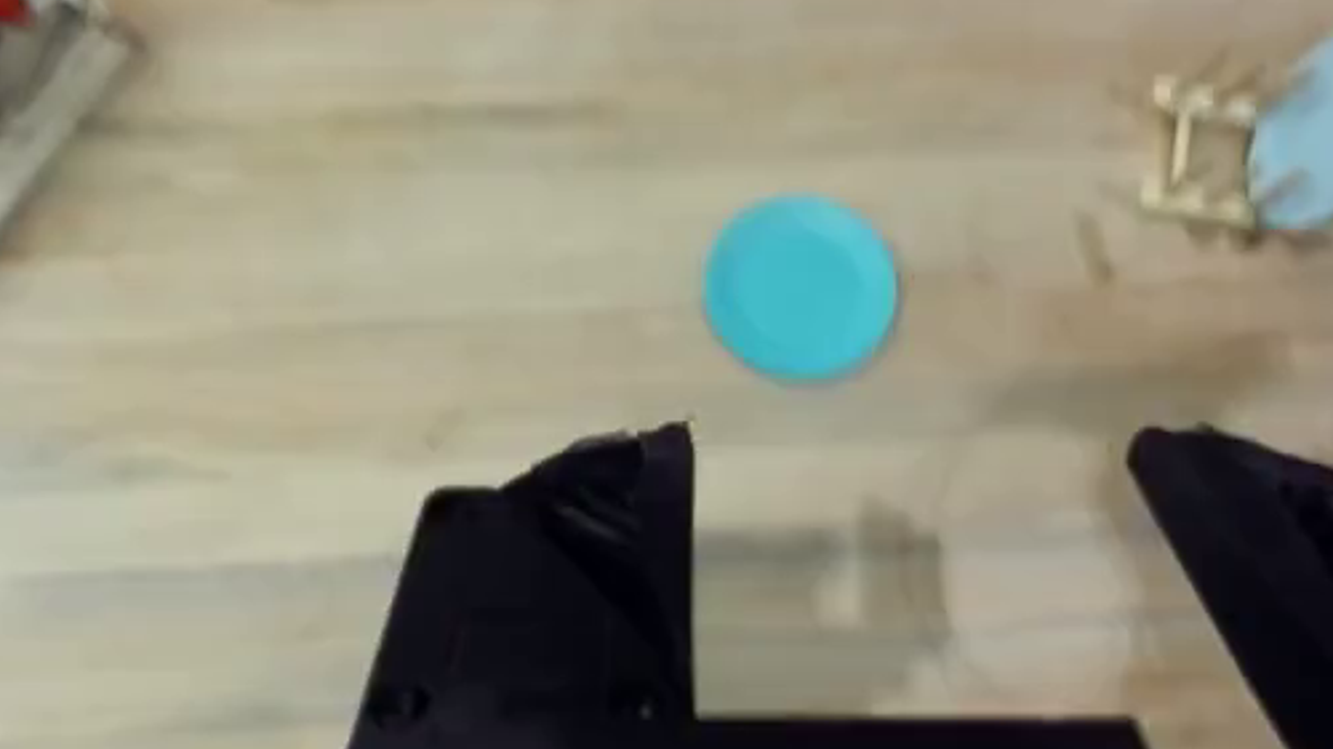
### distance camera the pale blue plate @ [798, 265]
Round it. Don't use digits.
Fifty-nine centimetres.

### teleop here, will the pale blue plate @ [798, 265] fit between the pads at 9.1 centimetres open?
No.

